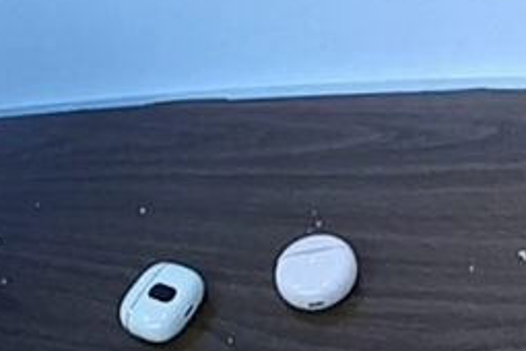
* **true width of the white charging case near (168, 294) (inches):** 1.7
